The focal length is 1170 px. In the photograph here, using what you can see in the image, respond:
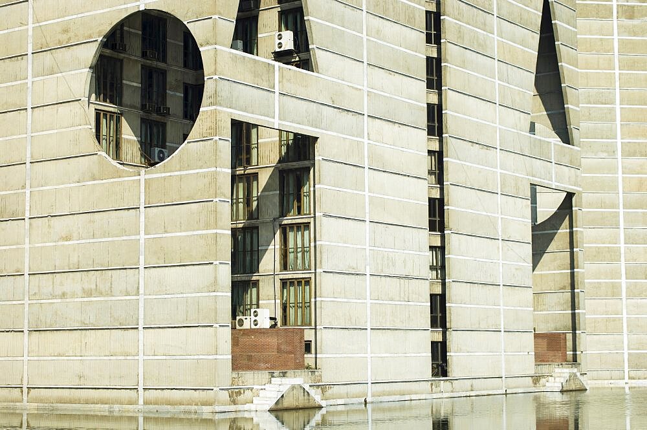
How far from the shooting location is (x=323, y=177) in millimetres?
58281

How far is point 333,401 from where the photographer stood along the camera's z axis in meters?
57.4

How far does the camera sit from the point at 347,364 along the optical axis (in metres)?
58.8

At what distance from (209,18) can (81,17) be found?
310 inches

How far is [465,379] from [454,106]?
16.0m

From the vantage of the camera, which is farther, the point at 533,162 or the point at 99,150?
the point at 533,162

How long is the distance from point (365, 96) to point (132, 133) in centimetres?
1288

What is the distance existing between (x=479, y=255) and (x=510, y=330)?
5488 millimetres

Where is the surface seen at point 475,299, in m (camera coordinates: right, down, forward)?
(9.01, 5.03, 69.62)

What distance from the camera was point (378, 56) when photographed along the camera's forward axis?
6303 cm

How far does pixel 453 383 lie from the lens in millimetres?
66688

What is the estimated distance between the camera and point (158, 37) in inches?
2625

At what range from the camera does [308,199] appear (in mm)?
61750

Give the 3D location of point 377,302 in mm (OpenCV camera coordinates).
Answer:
(2827, 4570, 61344)

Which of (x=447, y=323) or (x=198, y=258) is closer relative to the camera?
(x=198, y=258)

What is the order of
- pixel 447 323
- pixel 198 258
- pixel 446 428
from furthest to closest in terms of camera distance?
pixel 447 323 → pixel 198 258 → pixel 446 428

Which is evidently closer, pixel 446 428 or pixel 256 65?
pixel 446 428

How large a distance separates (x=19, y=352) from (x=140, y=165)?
12.1m

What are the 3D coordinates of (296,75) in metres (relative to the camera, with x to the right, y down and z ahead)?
(-1.34, -6.79, 56.97)

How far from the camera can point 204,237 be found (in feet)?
172

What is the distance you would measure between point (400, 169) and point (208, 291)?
1610cm

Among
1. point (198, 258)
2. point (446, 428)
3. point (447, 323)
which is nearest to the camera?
point (446, 428)

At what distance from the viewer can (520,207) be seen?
7444 cm
